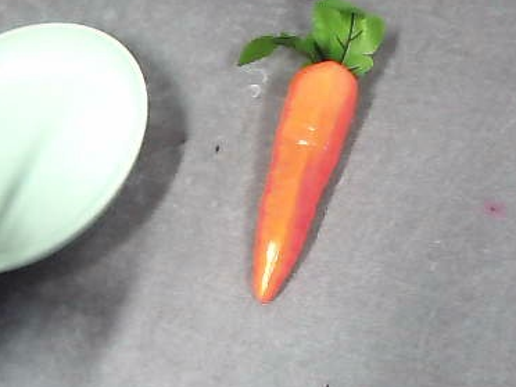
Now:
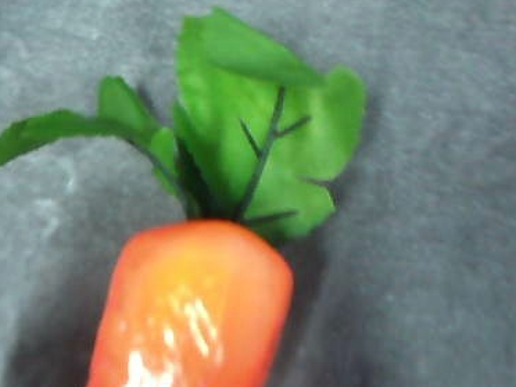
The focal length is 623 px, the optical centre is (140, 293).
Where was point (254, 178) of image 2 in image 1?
[343, 55]
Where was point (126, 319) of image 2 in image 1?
[295, 95]
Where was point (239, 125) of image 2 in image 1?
[336, 39]
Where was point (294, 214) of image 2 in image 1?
[359, 67]
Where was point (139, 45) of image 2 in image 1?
[294, 25]
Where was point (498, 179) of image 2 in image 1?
[446, 62]
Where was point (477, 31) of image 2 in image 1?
[438, 10]
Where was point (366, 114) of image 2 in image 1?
[391, 43]
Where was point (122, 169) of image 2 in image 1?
[287, 71]
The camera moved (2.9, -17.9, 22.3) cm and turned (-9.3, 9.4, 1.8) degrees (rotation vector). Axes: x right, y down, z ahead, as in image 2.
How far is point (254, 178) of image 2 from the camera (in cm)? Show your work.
In image 1: (343, 55)
Lens distortion: small
Without the rotation = (343, 55) rotated by (9.3, -9.4, -1.8) degrees = (237, -62)
Shift in y = -62 - 178 = -240 px
Pixels from centre = -62 - 293 = -355 px
Depth = (focal length · move down - pixels from centre · move ahead) / shift = (623 · (-17.9) - (-355) · 22.3) / (-240) = (-11151.7 - (-7916.5)) / (-240) = -3235.2 / (-240) = 13.5 cm
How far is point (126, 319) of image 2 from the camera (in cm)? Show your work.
In image 1: (295, 95)
Lens distortion: small
Without the rotation = (295, 95) rotated by (9.3, -9.4, -1.8) degrees = (188, -20)
Shift in y = -20 - 319 = -339 px
Pixels from centre = -20 - 293 = -313 px
Depth = (focal length · move down - pixels from centre · move ahead) / shift = (623 · (-17.9) - (-313) · 22.3) / (-339) = (-11151.7 - (-6979.9)) / (-339) = -4171.8 / (-339) = 12.3 cm
